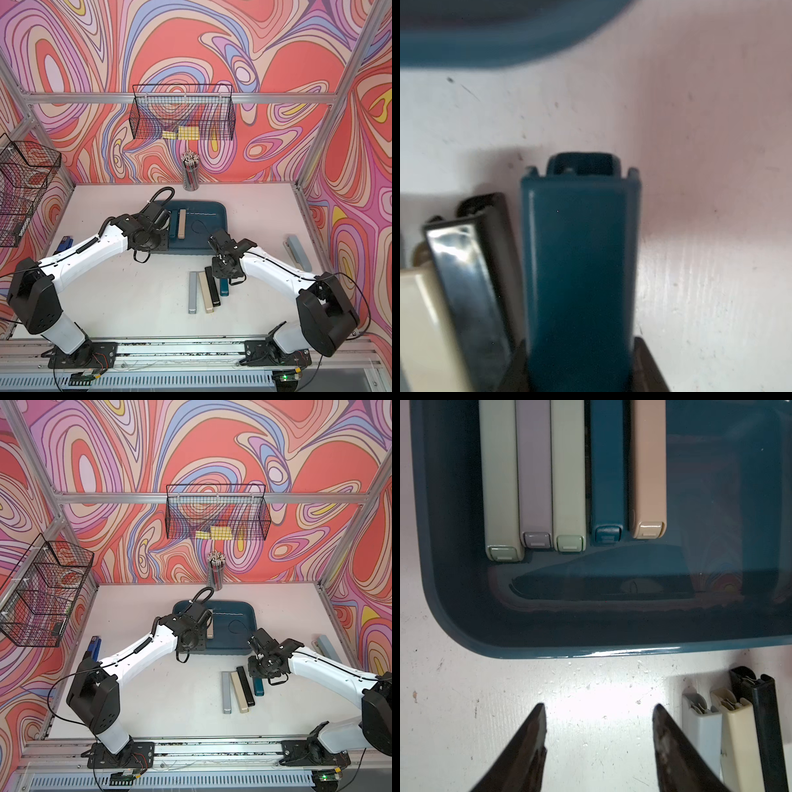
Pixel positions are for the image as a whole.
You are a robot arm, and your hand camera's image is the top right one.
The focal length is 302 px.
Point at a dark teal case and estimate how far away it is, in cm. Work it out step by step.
Location: (578, 264)
Opposite edges: (524, 302), (634, 302)
Size in the image = 634 - 524 = 110 px
Real size ≈ 2.6 cm
Depth = focal length · real size / size in the image = 302 · 2.6 / 110 = 7.1 cm
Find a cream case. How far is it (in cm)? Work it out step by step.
Location: (420, 335)
Opposite edges: (401, 368), (458, 348)
Size in the image = √((458 - 401)² + (368 - 348)²) = 60 px
Real size ≈ 2.7 cm
Depth = focal length · real size / size in the image = 302 · 2.7 / 60 = 13.6 cm
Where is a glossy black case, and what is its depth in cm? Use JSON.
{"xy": [472, 288], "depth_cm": 12.1}
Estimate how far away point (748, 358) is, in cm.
15.2
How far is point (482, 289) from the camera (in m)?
0.121
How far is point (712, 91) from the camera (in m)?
0.130
